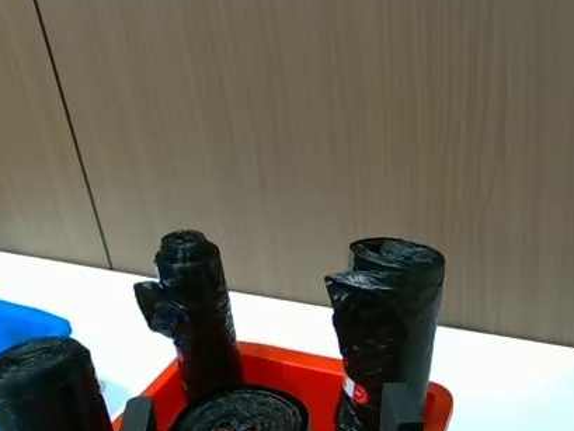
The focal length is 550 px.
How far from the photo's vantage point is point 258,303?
563 millimetres

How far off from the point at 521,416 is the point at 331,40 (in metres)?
0.307

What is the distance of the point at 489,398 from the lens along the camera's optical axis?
404 millimetres

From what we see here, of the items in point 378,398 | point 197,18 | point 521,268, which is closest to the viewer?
point 378,398

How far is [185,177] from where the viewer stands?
0.561 m

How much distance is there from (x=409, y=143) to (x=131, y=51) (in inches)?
11.09

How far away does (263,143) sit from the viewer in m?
0.503

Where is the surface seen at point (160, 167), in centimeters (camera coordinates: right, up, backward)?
(-13.2, 5.0, -57.2)

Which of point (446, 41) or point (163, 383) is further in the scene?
point (446, 41)

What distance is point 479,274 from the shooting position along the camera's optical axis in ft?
1.504

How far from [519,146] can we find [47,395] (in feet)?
1.134

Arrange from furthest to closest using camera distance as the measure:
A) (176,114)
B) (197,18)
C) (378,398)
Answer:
1. (176,114)
2. (197,18)
3. (378,398)

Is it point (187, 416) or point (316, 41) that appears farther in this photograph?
point (316, 41)

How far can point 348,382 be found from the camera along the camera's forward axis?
28.7cm

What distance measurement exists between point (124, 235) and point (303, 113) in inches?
11.25

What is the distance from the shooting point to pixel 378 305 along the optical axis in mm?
259

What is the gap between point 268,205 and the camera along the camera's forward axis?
52.7cm

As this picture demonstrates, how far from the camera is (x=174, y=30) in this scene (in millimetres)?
499

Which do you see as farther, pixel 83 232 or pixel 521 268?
pixel 83 232

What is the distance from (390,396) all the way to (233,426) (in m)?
0.054

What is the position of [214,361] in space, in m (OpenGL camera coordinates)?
(-0.044, -0.088, -0.329)

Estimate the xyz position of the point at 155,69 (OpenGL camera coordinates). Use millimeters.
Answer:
(-126, 139, -526)

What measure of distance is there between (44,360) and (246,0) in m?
0.342
